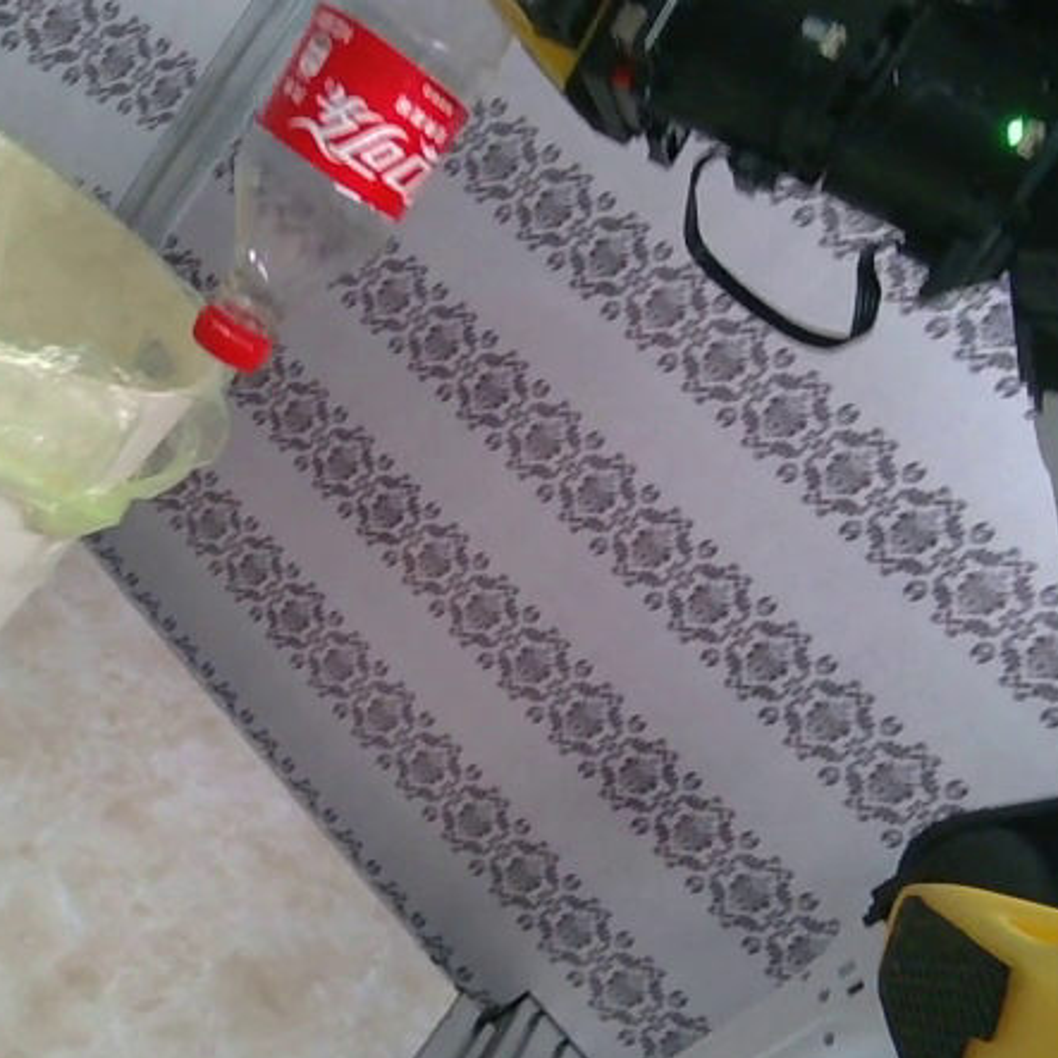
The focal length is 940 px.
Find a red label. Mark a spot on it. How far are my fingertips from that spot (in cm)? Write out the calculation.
Where the fingertips would meet: at (417, 923), depth ≈ 9.4 cm
Red label: at (354, 106), depth ≈ 30.8 cm
Ahead = object depth - fingertip depth = 30.8 - 9.4 = 21.4 cm
Right of the fingertips ≈ -1.9 cm
Down from the fingertips ≈ -19.1 cm
Total distance = √(ahead² + right² + down²) = √(21.4² + (-1.9)² + (-19.1)²) = 28.7 cm
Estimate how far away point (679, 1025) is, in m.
0.738
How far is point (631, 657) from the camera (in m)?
0.731
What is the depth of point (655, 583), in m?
0.719
